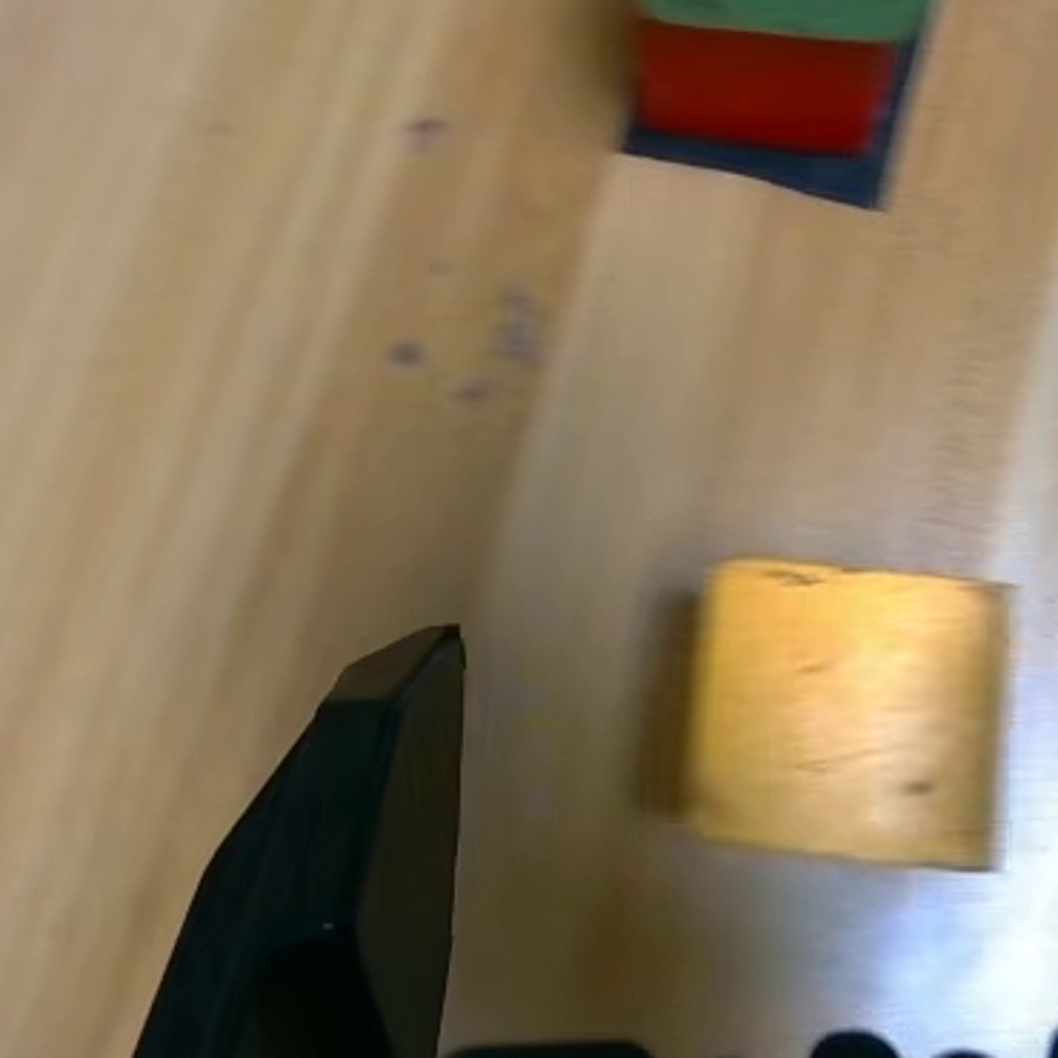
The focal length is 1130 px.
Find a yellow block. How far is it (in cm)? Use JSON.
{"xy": [850, 690], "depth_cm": 14.9}
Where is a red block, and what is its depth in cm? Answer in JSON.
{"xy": [710, 84], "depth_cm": 19.0}
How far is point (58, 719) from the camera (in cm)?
19.3
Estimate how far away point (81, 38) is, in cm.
21.6
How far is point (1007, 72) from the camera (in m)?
0.205
